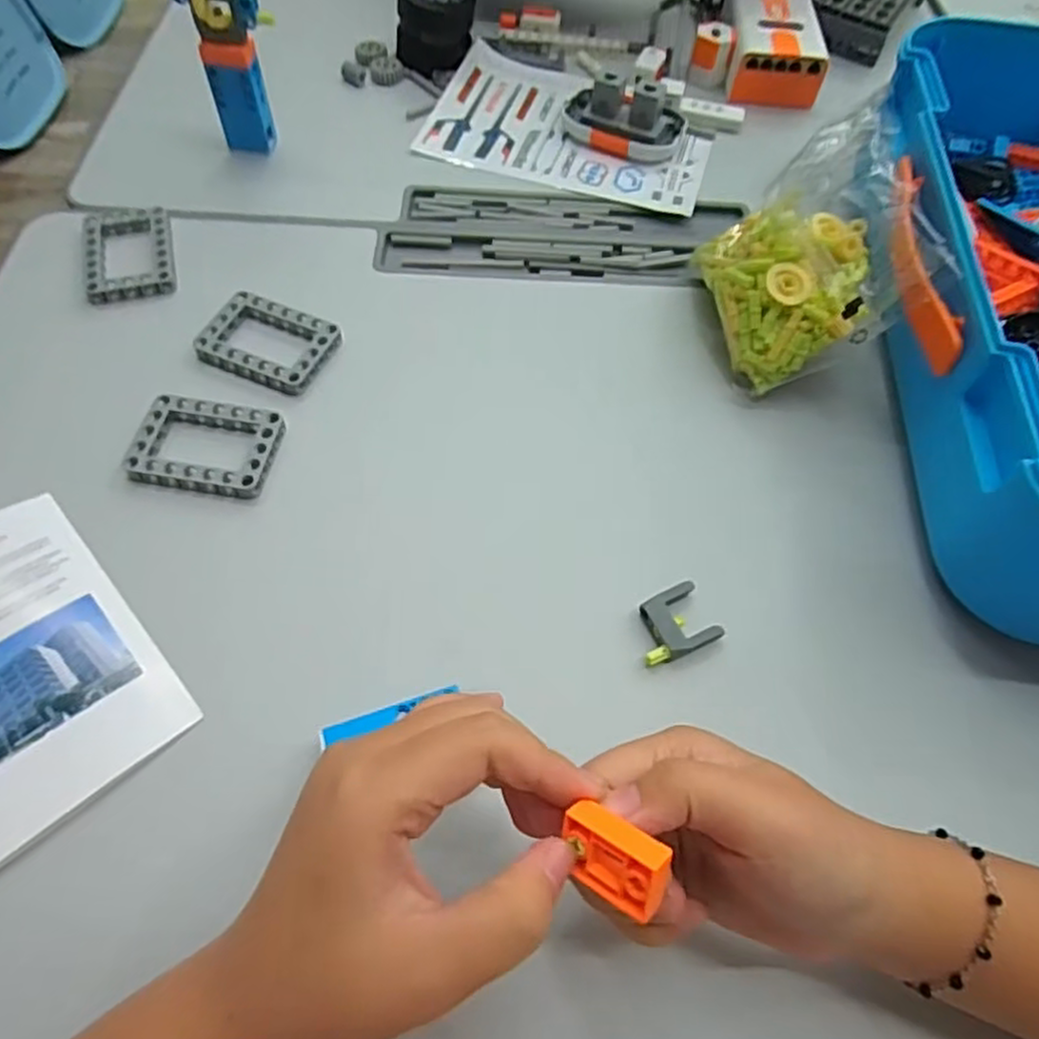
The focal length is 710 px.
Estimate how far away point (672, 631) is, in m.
0.33
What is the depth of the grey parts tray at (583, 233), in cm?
48.0
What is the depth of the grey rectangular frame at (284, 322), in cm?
40.7
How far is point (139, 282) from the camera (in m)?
0.43
